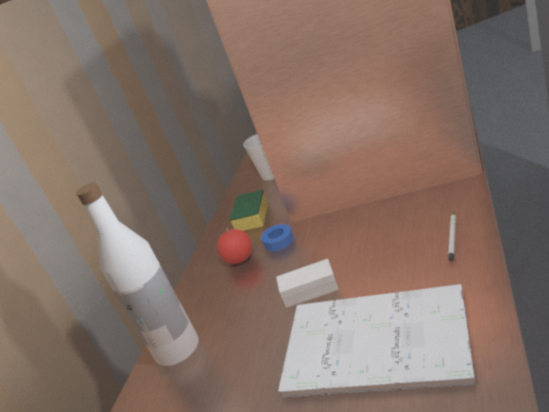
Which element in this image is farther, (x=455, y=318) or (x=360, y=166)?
(x=360, y=166)

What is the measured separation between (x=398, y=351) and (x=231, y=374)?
237mm

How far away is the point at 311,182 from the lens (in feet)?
3.44

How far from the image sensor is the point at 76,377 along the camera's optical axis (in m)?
1.01

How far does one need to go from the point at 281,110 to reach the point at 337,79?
110mm

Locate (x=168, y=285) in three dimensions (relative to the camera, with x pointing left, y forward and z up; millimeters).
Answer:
(157, 828, -119)

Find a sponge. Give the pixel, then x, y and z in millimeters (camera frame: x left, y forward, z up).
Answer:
(249, 211), at (49, 1115, -10)

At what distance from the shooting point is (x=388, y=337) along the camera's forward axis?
0.74 metres

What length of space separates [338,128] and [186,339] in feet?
1.45

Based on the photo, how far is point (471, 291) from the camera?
2.551 ft

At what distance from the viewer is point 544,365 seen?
5.026ft

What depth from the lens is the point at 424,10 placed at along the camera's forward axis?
0.88 meters

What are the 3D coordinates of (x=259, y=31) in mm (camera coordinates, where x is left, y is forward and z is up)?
(25, 912, 286)

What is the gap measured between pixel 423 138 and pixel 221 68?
1.07m

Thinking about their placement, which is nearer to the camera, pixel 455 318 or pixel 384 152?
pixel 455 318

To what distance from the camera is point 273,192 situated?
4.037 feet

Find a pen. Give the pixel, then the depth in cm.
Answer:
(452,237), 87.8 cm

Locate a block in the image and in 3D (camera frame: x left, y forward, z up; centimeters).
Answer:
(306, 283), at (-4.9, 86.2, -11.8)

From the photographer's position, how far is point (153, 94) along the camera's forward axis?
4.744ft
